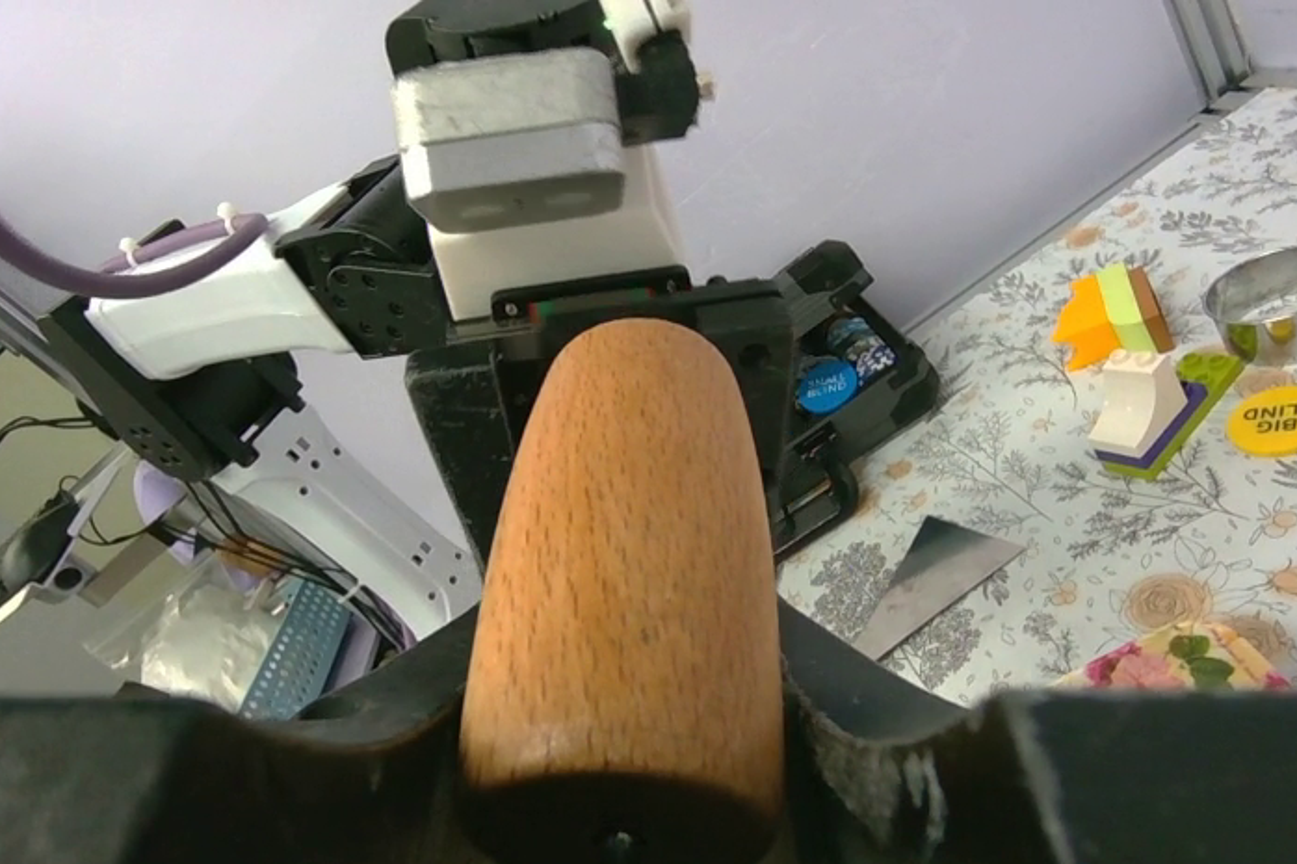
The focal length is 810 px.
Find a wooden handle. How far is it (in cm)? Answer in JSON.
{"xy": [621, 725], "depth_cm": 6.8}
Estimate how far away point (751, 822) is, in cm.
7.1
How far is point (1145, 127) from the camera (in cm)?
77.1
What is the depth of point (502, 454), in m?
0.19
